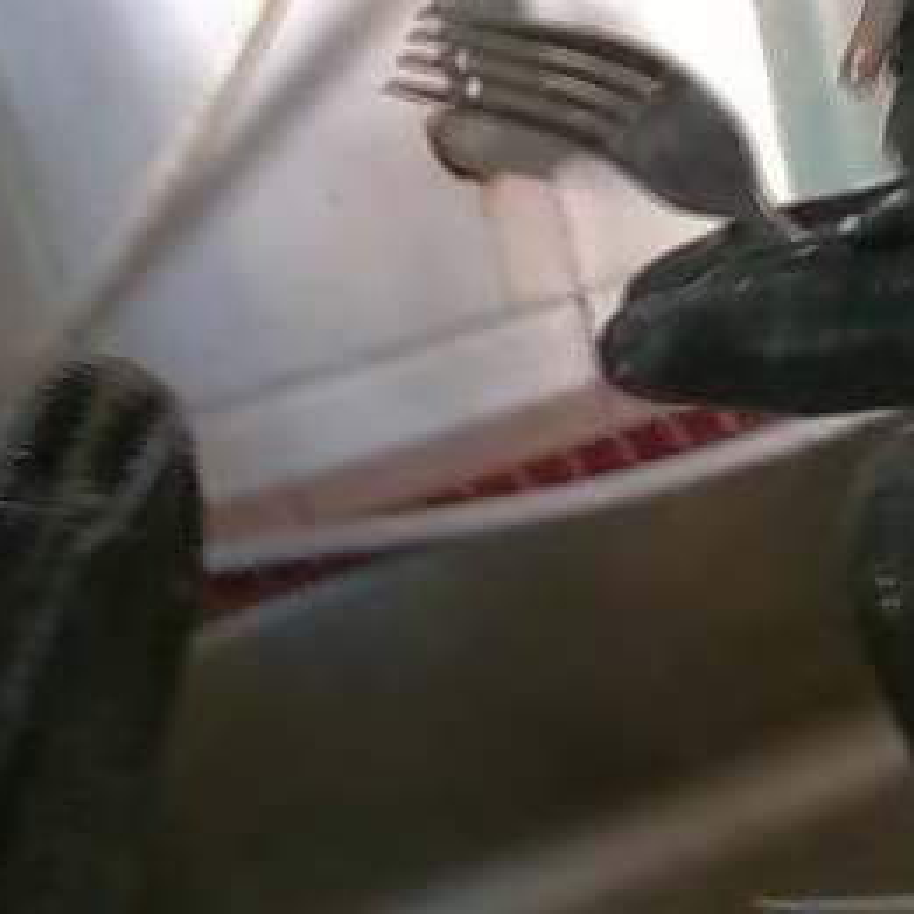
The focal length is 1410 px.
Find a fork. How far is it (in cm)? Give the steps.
Position in the image: (593, 89)
Edges: (600, 150), (641, 46)
Size in pixels = sqrt((641 - 600)**2 + (150 - 46)**2) = 112 px
Real size ~ 3.8 cm
Distance from the camera = focal length * real size / size in pixels = 1410 * 3.8 / 112 = 47.8 cm
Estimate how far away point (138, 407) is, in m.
0.091
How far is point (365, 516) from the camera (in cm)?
49.4
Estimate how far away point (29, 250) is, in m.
0.512
